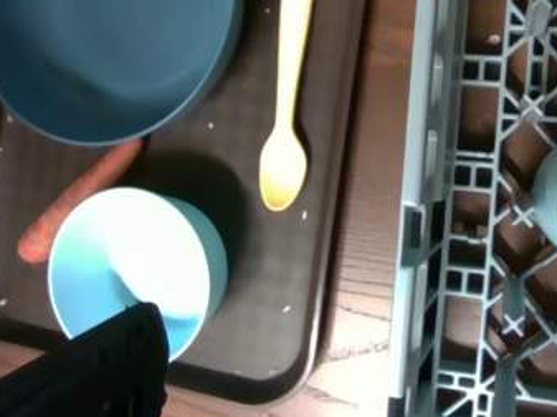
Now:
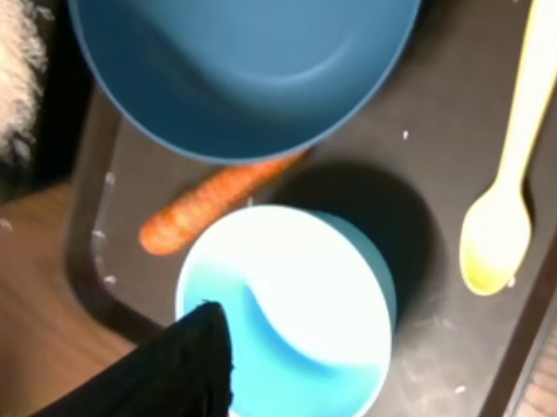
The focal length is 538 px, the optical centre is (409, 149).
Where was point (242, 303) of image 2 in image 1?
[109, 282]
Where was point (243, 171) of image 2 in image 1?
[93, 178]
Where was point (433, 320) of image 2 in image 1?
[258, 262]
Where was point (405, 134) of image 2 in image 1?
[211, 125]
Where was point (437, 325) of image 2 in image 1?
[261, 265]
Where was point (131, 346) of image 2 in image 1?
[29, 349]
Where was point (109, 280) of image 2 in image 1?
[2, 304]
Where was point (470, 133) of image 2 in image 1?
[255, 113]
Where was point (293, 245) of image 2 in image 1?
[140, 227]
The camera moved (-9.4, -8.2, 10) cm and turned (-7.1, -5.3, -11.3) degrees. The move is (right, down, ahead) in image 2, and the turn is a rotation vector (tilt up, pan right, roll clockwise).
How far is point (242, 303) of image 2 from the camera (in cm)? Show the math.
Same point in image 1: (109, 282)
Lens distortion: small
Corrected for the turn = (109, 282) rotated by (7.1, 5.3, 11.3) degrees = (163, 157)
Shift in y = 157 - 303 = -146 px
Pixels from centre = 157 - 149 = 8 px
Depth = (focal length * move down - pixels from centre * move ahead) / shift = (538 * (-8.2) - 8 * 10) / (-146) = (-4411.6 - 80) / (-146) = -4491.6 / (-146) = 30.8 cm
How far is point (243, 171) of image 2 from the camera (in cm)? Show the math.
Same point in image 1: (93, 178)
Lens distortion: small
Corrected for the turn = (93, 178) rotated by (7.1, 5.3, 11.3) degrees = (161, 57)
Shift in y = 57 - 171 = -114 px
Pixels from centre = 57 - 149 = -92 px
Depth = (focal length * move down - pixels from centre * move ahead) / shift = (538 * (-8.2) - (-92) * 10) / (-114) = (-4411.6 - (-920)) / (-114) = -3491.6 / (-114) = 30.6 cm
